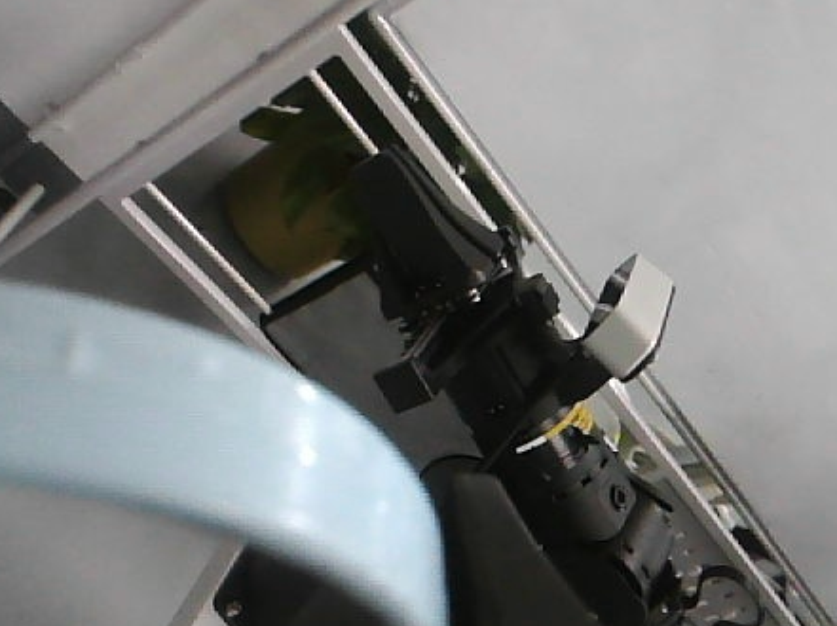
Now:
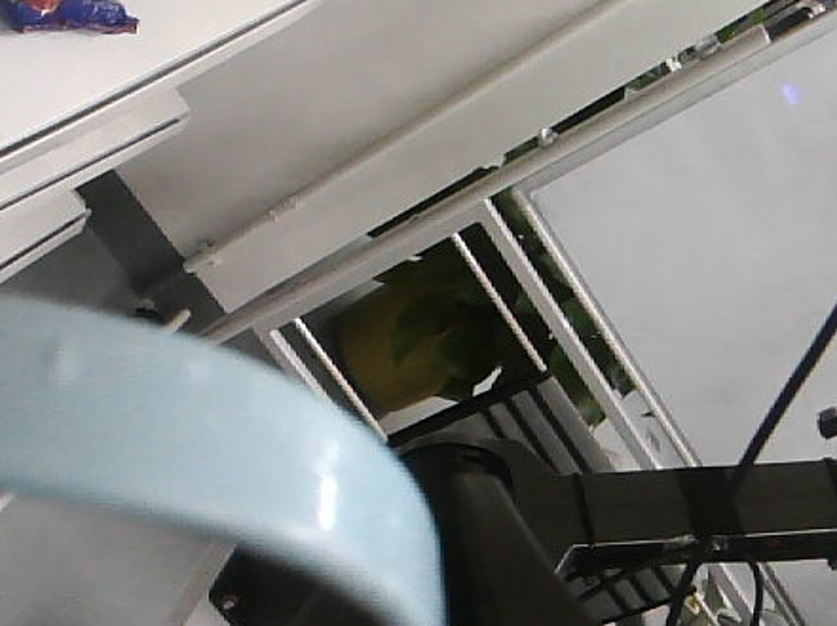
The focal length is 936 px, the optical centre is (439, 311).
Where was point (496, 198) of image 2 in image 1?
[352, 24]
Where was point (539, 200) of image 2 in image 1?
[401, 22]
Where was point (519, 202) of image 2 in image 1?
[378, 27]
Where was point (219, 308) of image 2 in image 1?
[75, 179]
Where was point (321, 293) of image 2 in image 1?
[170, 152]
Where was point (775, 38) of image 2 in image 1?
out of view
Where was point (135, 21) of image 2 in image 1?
out of view
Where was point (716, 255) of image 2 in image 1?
[601, 72]
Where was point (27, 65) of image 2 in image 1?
out of view
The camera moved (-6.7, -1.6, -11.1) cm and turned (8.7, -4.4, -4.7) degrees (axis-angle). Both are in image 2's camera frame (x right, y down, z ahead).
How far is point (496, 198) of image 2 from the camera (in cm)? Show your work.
Same point in image 1: (352, 24)
Lens distortion: small
Corrected for the turn = (352, 24) rotated by (-8.7, 4.4, 4.7) degrees = (443, 171)
Shift in x = 443 - 496 = -53 px
Pixels from centre = 443 - 439 = 4 px
Depth = (focal length × move right - pixels from centre × move ahead) / shift = (936 × (-6.7) - 4 × (-11.1)) / (-53) = (-6271.2 - (-44.4)) / (-53) = -6226.8 / (-53) = 117.5 cm
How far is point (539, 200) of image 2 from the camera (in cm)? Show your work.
Same point in image 1: (401, 22)
Lens distortion: small
Corrected for the turn = (401, 22) rotated by (-8.7, 4.4, 4.7) degrees = (490, 172)
Shift in x = 490 - 539 = -49 px
Pixels from centre = 490 - 439 = 51 px
Depth = (focal length × move right - pixels from centre × move ahead) / shift = (936 × (-6.7) - 51 × (-11.1)) / (-49) = (-6271.2 - (-566.1)) / (-49) = -5705.1 / (-49) = 116.4 cm
